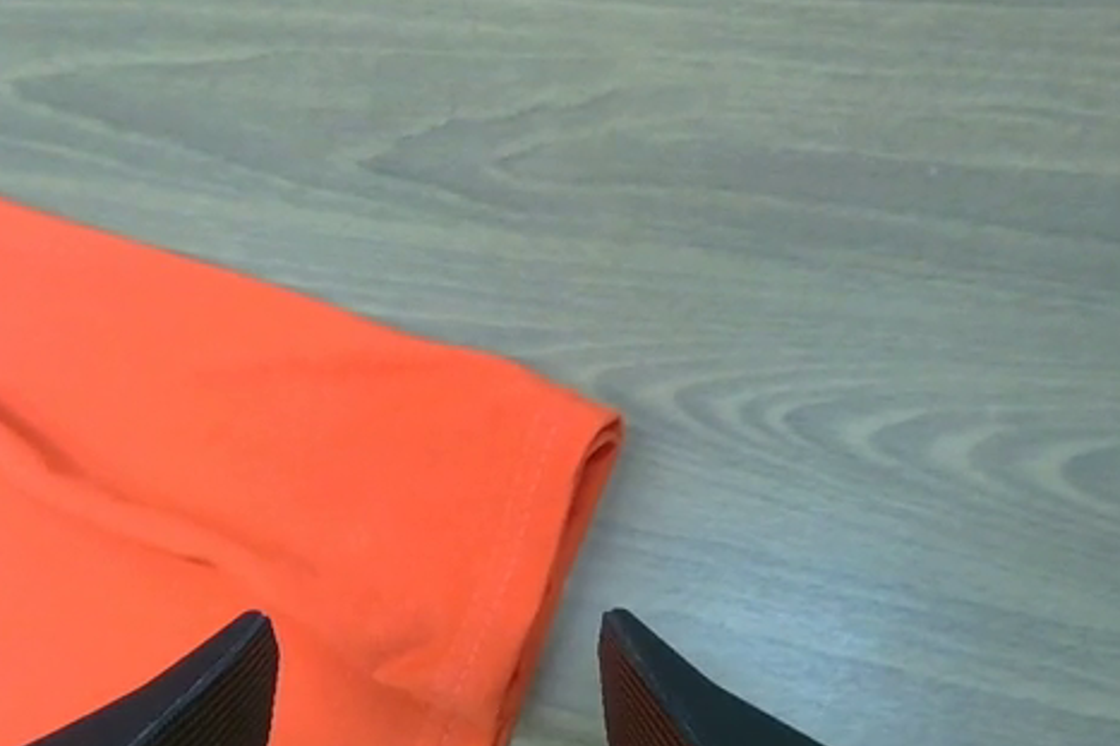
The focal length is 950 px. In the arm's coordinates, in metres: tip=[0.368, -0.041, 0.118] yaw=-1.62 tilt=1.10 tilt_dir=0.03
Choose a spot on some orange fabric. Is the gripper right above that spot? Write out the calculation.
Orange fabric: pixel (13, 444)
Going straight down, the gripper lands at: (508, 665)
Gap right in the image ≈ -0.149 m
Gap up in the image ≈ 0.069 m
Image right, in the arm's axes = (cos(yaw), sin(yaw)) = (cos(-1.62), sin(-1.62)) = (-0.049, -0.999)
Image up, in the arm's axes = (-sin(yaw), cos(yaw)) = (0.999, -0.049)
Move = gap right × image right + gap up × image up = -0.149 × (-0.049, -0.999) + 0.069 × (0.999, -0.049) = (0.076, 0.145) m
Target = tip + move = (0.368, -0.041) + (0.076, 0.145) = (0.444, 0.104) m
Distance to move = √(0.076² + 0.145²) = 0.164 m
Lined up (within 0.02 m)? 0.164 ≥ 0.02, so no
